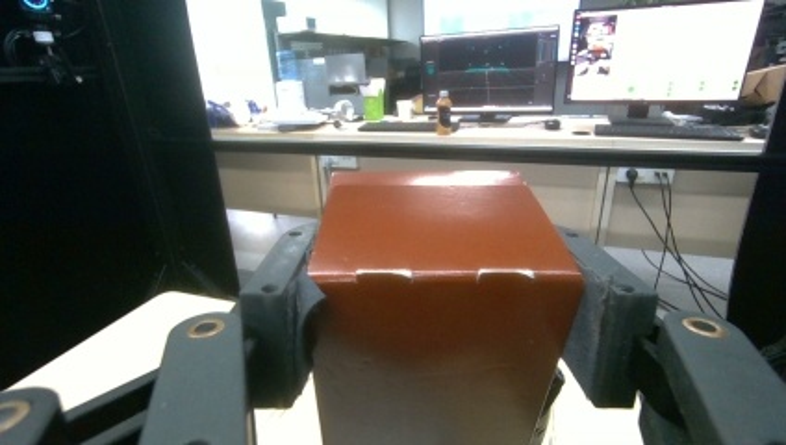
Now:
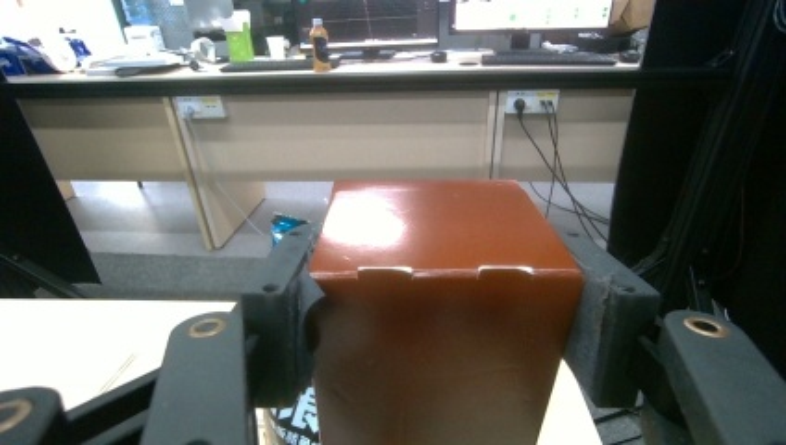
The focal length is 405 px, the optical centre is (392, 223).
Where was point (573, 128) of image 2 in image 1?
[689, 200]
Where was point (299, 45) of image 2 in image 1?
[424, 107]
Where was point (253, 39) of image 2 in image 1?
[385, 103]
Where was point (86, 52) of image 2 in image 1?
[257, 110]
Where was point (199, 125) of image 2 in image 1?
[334, 172]
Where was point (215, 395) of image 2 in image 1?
on the gripper
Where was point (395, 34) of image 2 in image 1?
[512, 101]
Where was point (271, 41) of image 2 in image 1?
[400, 104]
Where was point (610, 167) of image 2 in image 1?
[729, 243]
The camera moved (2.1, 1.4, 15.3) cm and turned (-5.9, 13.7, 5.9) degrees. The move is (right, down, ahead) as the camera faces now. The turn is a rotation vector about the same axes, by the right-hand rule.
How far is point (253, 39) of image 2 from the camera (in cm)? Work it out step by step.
In image 1: (385, 103)
Lens distortion: small
Without the rotation = (385, 103) rotated by (5.9, -13.7, -5.9) degrees = (268, 57)
Shift in y = 57 - 39 = 18 px
Pixels from centre = 57 - 223 = -166 px
Depth = (focal length * move down - pixels from centre * move ahead) / shift = (405 * 1.4 - (-166) * 15.3) / 18 = (567 - (-2539.8)) / 18 = 3106.8 / 18 = 172.6 cm
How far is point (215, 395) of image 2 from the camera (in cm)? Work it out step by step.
In image 1: it moves with the camera, so can't triangulate
Depth by eye ~ 5.2 cm
